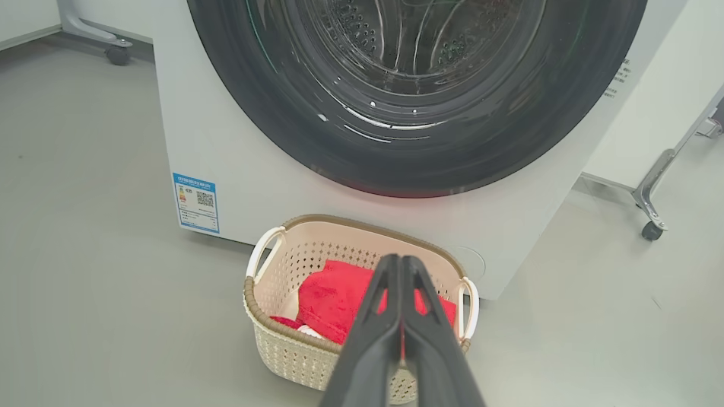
Input: How much distance separates the camera from the spot at pixel (382, 109), in meters?
Output: 0.495 metres.
Input: How much distance separates the camera from the spot at pixel (286, 91), in meters?
Output: 0.483 metres.
Input: How much distance separates the camera from the spot at pixel (580, 142), in meters?
Output: 0.465 metres.
Input: How much distance separates the camera from the spot at pixel (712, 94), in meters?
Output: 0.933 metres.
